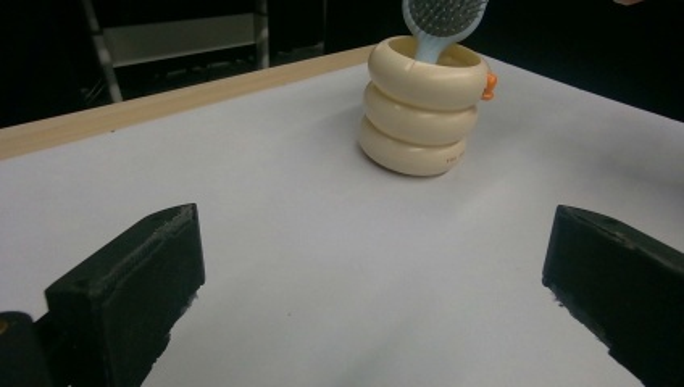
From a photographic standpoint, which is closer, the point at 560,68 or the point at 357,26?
the point at 560,68

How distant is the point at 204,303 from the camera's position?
0.199 m

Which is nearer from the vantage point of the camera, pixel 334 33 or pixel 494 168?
pixel 494 168

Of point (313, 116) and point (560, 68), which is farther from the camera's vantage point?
point (560, 68)

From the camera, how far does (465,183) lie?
0.324m

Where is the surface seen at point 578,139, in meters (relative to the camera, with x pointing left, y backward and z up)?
(-0.290, -0.427, 0.067)

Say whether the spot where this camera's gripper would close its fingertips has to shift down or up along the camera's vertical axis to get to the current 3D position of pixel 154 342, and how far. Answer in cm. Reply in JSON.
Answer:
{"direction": "down", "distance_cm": 2.1}

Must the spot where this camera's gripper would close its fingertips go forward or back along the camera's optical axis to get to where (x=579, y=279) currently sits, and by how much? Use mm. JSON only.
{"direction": "back", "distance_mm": 34}

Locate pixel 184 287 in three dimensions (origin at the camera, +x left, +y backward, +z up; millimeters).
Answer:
(34, -76, -20)

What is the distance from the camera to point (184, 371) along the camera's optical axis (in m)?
0.170

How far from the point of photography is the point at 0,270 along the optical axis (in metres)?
0.199

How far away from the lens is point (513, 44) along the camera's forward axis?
26.93 inches

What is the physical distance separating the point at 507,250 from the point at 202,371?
0.718 feet

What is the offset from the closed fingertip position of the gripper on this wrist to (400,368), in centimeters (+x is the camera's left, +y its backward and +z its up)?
(-2.2, -7.2, -8.5)

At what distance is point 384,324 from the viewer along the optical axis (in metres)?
0.203

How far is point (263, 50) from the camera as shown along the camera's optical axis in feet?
6.022

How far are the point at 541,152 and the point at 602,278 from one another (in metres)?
0.361

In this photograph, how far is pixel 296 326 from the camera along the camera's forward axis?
0.196 m

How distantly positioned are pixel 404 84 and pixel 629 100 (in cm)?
54.2

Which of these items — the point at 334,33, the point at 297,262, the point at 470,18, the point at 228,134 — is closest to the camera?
the point at 297,262

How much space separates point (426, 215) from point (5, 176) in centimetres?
32.1

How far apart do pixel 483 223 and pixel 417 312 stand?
0.110 meters

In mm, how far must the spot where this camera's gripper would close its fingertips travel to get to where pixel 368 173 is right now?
207

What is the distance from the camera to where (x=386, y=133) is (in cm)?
30.2

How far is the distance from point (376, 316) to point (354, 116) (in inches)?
9.84

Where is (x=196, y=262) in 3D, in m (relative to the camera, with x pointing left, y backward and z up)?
(0.033, -0.080, -0.016)

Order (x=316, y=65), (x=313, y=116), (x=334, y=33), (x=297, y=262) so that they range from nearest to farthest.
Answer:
1. (x=297, y=262)
2. (x=313, y=116)
3. (x=316, y=65)
4. (x=334, y=33)
